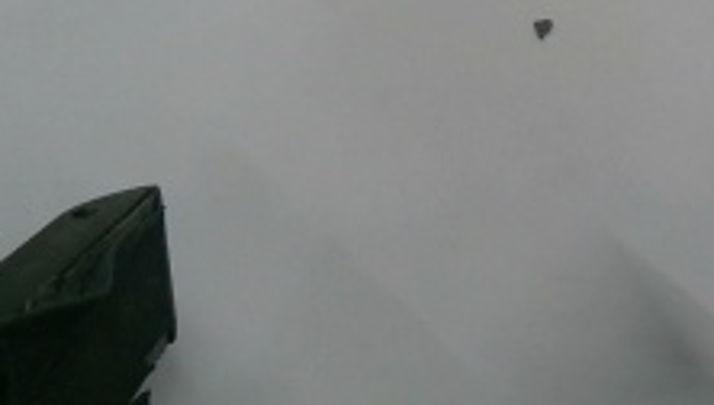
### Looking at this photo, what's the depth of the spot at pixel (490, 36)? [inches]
5.5

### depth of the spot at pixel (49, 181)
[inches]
5.3

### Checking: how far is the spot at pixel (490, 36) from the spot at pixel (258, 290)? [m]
0.068

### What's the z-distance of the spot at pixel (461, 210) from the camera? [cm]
12.7

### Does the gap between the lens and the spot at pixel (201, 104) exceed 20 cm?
No.

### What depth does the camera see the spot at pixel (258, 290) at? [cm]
12.4

